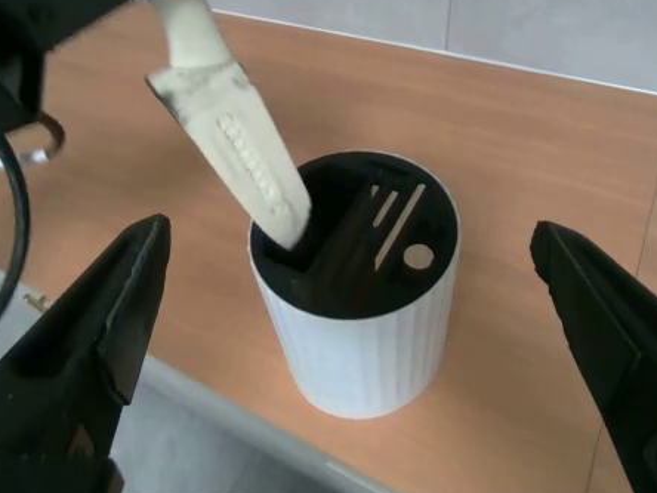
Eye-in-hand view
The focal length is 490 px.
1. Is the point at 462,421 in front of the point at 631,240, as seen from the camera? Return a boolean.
true
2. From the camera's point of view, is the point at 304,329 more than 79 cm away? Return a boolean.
false
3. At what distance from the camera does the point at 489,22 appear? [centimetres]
approximately 65.4 cm
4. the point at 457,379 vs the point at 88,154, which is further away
the point at 88,154
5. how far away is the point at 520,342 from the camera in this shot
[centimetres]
approximately 48.3 cm
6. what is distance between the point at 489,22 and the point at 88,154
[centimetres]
approximately 63.6 cm
